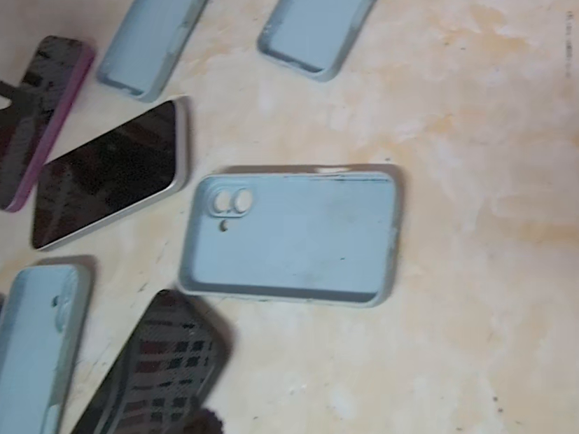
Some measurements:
Question: Which object lies further away from the lens, the dark phone @ <146, 392> or the spot at <535, 165>?
Answer: The dark phone @ <146, 392>

Question: What is the distance between the camera and the spot at <73, 190>, in cm? Roughly is fine.
Answer: 44 centimetres

Question: Does the spot at <45, 125> lie beyond 87 centimetres of the camera?
Answer: No

Question: So how far away from us is the spot at <436, 313> in this picture, in cm? Roughly is fine.
Answer: 25 centimetres

Question: How far does the spot at <489, 290> lie from the point of view of this shot, in cm? Roughly is fine.
Answer: 23 centimetres

Question: How far into the scene is the spot at <12, 394>, counting from the camera, in cm? Roughly is fine.
Answer: 42 centimetres

